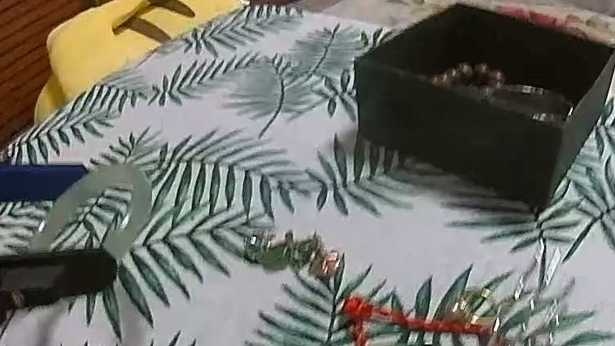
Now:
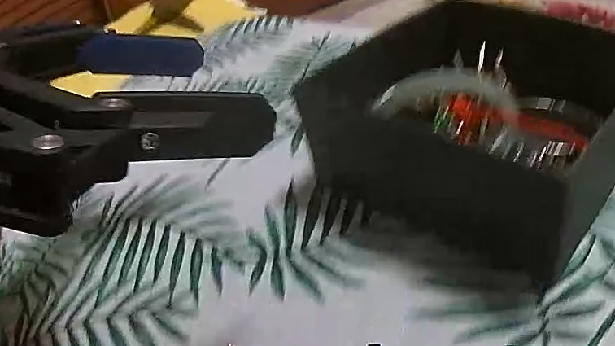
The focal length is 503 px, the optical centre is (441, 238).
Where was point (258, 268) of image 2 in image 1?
[321, 195]
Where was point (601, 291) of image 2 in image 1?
[578, 213]
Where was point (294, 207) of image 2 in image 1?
[342, 153]
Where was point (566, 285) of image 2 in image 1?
[553, 209]
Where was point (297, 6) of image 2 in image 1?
out of view
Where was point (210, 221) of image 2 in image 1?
[269, 162]
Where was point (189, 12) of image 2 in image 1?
out of view
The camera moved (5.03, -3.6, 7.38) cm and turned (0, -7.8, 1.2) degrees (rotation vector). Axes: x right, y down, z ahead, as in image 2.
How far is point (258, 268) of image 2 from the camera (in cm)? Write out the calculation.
In image 1: (321, 195)
Lens distortion: too large to triangulate
Depth by eye ≈ 20.8 cm
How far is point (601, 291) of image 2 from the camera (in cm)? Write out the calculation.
In image 1: (578, 213)
Lens distortion: too large to triangulate
Depth by eye ≈ 18.8 cm
